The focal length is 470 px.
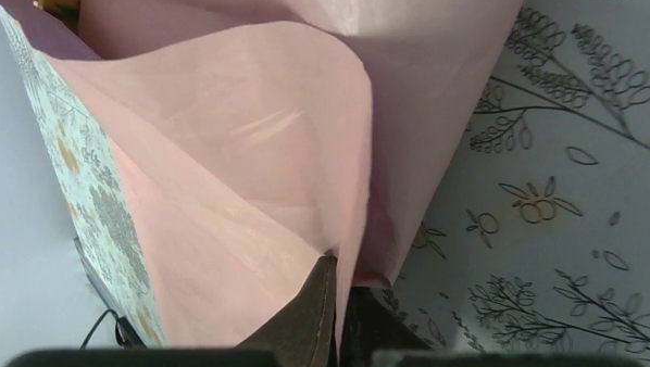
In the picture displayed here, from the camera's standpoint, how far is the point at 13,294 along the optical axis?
75.9cm

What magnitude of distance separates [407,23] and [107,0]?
15.9cm

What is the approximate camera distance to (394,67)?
117 mm

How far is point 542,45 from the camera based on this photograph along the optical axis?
0.095 m

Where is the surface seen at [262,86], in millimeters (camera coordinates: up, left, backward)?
(31, 20, -152)

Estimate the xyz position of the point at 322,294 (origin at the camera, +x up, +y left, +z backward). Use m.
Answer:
(-0.025, 0.001, -0.104)

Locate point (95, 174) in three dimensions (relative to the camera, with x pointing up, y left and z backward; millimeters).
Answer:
(9, 226, -469)

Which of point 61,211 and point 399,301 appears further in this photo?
point 61,211

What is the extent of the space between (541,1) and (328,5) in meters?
0.054

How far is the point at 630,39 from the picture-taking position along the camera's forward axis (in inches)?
3.25

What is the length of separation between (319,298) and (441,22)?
67 millimetres

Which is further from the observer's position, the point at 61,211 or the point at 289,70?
the point at 61,211

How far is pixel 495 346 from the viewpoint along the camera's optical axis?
132 mm

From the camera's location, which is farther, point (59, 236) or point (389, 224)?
point (59, 236)

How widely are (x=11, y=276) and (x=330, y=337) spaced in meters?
0.837

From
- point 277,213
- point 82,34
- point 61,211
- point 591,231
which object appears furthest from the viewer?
point 61,211

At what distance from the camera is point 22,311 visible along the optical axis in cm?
77.8

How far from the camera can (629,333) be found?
0.099 metres

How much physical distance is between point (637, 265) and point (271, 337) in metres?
0.076

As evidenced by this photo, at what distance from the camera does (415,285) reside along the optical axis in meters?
0.150

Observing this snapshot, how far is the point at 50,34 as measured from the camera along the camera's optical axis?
206 mm

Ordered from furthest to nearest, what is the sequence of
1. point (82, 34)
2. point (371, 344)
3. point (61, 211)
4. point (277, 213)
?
point (61, 211), point (82, 34), point (277, 213), point (371, 344)

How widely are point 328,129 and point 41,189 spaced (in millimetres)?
728
